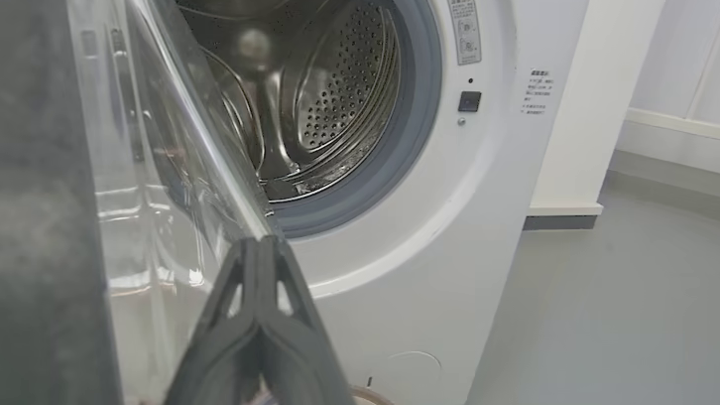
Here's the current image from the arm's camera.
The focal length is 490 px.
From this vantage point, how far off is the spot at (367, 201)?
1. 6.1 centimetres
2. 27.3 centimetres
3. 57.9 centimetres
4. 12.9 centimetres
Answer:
3
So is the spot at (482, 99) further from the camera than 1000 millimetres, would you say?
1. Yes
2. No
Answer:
2
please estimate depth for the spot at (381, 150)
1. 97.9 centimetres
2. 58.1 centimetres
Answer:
2
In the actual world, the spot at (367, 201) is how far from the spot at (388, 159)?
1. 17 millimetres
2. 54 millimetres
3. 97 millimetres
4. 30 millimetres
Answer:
2
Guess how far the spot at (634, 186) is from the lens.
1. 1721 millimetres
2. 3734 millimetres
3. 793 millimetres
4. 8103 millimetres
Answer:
1
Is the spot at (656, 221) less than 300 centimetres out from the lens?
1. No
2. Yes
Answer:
2
